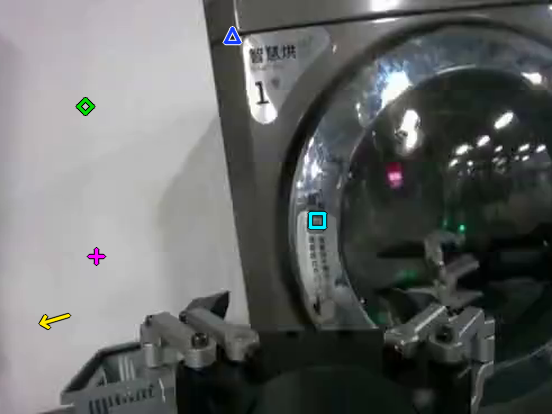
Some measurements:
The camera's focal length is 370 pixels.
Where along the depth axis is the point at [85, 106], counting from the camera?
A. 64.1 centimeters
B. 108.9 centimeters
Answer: B
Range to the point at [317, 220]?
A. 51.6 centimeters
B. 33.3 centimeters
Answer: A
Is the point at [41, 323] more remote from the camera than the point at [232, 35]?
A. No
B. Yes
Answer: B
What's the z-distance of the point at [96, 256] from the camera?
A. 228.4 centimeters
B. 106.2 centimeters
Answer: B
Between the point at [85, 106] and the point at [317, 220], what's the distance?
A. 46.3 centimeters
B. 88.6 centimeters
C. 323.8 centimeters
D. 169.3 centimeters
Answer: B
